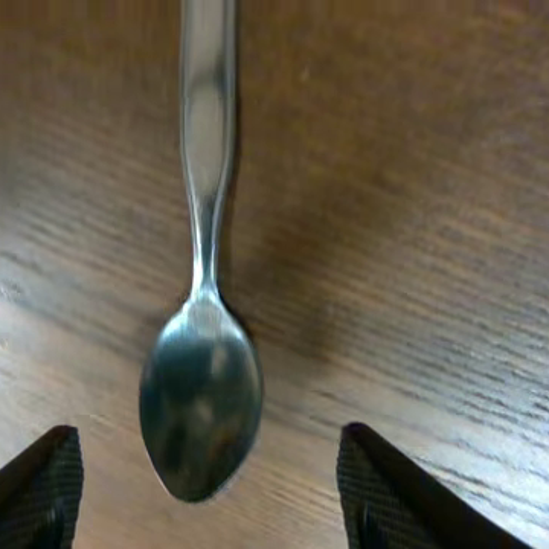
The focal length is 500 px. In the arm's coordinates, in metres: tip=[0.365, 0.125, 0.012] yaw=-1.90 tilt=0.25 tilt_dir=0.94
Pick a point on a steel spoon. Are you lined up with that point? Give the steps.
Steel spoon: at (203, 388)
Spot straight below the gripper: (222, 414)
Offset right in the picture ≈ -0.004 m
Offset up in the picture ≈ 0.005 m
Picture right, in the arm's axes = (cos(yaw), sin(yaw)) = (cos(-1.90), sin(-1.90)) = (-0.323, -0.946)
Picture up, in the arm's axes = (-sin(yaw), cos(yaw)) = (0.946, -0.323)
Move = offset right · picture right + offset up · picture up = -0.004 · (-0.323, -0.946) + 0.005 · (0.946, -0.323) = (0.006, 0.002) m
Goal = tip + move = (0.365, 0.125) + (0.006, 0.002) = (0.371, 0.127) m
Distance to move = √(0.006² + 0.002²) = 0.006 m
Lined up (within 0.02 m)? 0.006 < 0.02, so yes
